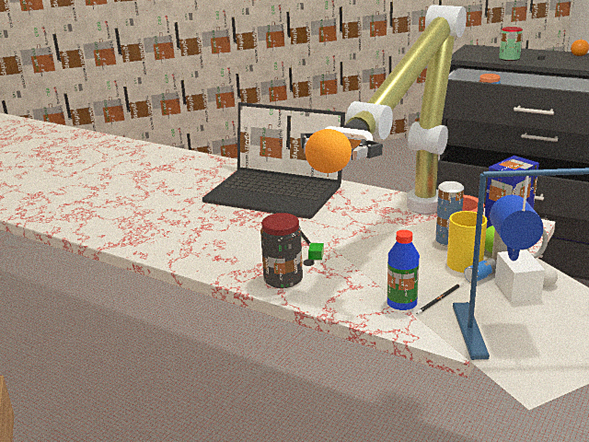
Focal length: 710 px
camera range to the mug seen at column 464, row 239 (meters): 1.40
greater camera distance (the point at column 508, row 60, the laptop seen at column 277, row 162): point at column 508, row 60
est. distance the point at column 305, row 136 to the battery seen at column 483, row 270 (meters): 0.45
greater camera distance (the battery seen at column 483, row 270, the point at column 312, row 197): point at column 312, row 197
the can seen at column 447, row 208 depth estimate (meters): 1.49
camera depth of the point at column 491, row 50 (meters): 2.74
